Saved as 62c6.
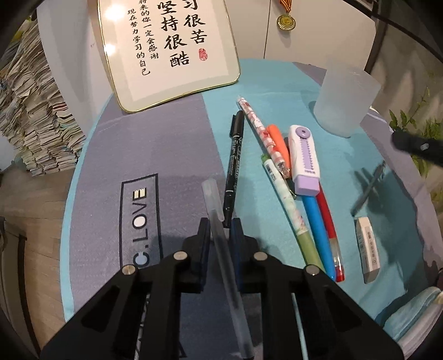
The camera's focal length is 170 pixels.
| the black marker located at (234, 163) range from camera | 15.0 centimeters |
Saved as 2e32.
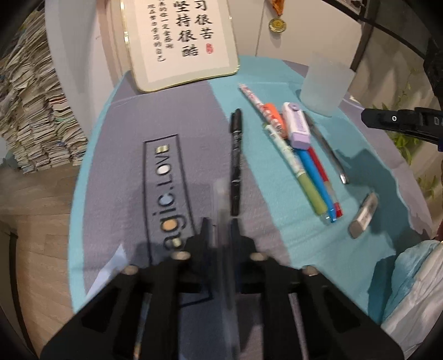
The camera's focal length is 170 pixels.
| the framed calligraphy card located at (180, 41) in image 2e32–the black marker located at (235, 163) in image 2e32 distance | 23.0 centimeters |
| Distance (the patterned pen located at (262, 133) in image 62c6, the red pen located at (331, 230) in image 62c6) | 11.4 centimeters |
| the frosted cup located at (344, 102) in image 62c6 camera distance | 15.1 centimeters |
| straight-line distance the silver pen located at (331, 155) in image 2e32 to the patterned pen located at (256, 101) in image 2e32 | 12.2 centimeters |
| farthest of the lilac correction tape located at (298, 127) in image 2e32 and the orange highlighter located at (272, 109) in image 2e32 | the orange highlighter |
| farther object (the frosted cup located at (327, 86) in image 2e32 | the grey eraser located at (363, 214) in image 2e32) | the frosted cup |
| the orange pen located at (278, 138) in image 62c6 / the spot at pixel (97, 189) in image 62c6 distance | 19.4 centimeters |
